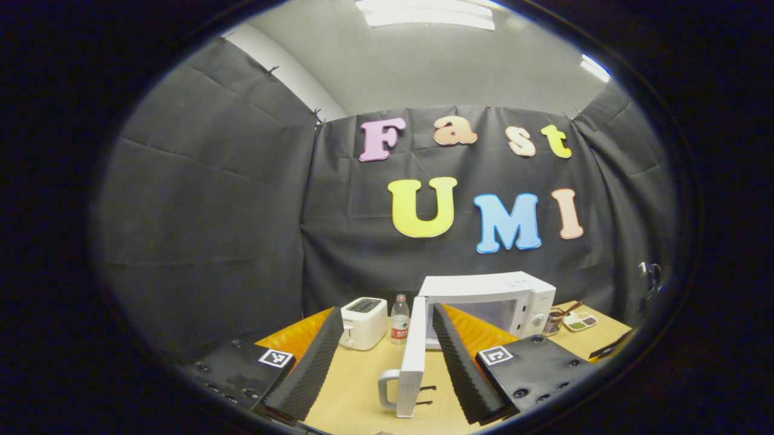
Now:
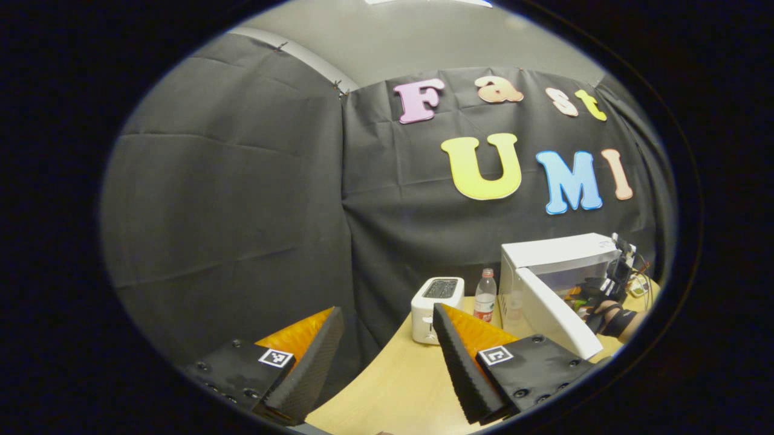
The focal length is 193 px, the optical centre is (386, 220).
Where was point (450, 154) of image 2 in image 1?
[394, 195]
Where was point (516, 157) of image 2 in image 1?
[452, 200]
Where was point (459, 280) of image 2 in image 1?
[383, 301]
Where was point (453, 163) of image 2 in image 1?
[394, 203]
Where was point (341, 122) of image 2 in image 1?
[311, 153]
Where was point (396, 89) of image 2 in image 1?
[363, 126]
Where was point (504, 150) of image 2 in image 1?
[442, 193]
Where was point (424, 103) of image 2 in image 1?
[383, 142]
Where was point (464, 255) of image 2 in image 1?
[394, 282]
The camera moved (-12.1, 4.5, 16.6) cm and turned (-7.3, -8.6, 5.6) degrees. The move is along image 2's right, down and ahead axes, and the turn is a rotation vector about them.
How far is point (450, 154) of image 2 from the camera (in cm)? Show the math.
Same point in image 1: (394, 195)
Lens distortion: too large to triangulate
Depth ≈ 79.1 cm
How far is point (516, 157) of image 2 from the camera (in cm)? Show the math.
Same point in image 1: (452, 200)
Lens distortion: too large to triangulate
Depth ≈ 66.6 cm
